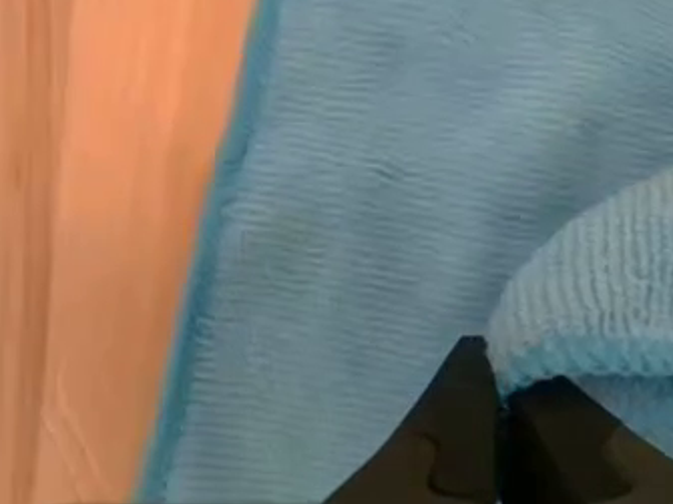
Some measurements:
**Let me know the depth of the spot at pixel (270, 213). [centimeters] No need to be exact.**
13 cm

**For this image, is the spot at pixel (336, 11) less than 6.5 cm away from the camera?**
nope

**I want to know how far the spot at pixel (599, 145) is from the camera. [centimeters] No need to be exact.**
12 cm

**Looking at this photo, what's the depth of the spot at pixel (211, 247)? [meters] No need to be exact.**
0.13 m

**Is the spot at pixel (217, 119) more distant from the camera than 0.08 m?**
yep

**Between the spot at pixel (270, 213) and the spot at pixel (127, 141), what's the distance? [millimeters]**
34 mm

